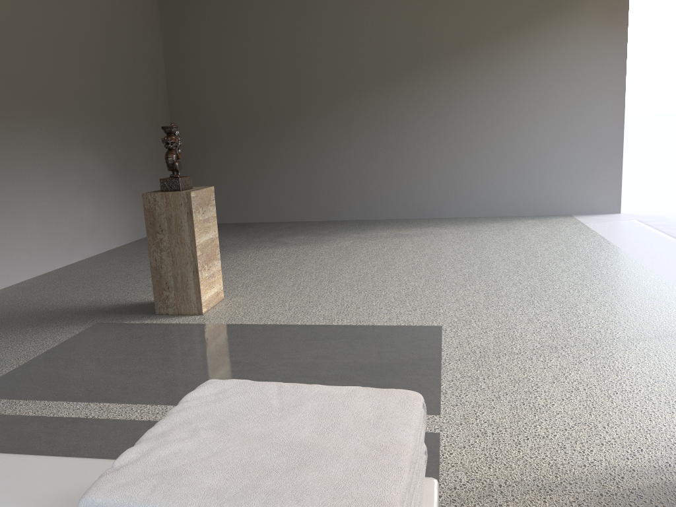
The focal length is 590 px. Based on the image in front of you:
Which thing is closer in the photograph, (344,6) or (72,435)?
(72,435)

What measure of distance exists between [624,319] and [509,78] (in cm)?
383

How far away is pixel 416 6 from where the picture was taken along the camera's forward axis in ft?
19.9

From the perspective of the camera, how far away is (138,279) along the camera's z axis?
4.26 m

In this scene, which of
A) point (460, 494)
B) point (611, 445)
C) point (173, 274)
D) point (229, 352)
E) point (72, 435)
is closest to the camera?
point (460, 494)

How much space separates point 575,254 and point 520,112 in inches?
90.1

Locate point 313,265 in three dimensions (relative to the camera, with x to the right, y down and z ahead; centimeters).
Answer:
(-19, 14, 441)

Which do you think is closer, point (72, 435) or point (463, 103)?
point (72, 435)

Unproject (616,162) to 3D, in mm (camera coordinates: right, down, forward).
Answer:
(2870, -874, 6024)

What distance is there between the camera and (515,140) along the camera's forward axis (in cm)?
616

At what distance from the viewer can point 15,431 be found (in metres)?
2.05

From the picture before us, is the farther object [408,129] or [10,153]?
[408,129]

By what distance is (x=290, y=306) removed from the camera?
11.1 feet

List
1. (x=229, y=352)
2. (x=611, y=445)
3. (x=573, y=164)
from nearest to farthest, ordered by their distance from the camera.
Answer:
(x=611, y=445) → (x=229, y=352) → (x=573, y=164)

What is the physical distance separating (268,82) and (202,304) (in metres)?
3.86

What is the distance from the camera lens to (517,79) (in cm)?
604

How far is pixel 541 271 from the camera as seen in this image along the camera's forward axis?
3.88m

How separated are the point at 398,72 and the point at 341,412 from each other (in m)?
5.93

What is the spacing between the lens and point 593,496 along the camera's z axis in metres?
1.53

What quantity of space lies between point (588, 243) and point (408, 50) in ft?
9.28

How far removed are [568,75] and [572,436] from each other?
197 inches

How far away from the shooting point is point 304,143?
6.56 meters

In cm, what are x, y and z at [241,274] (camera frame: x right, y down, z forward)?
(-70, 19, 425)
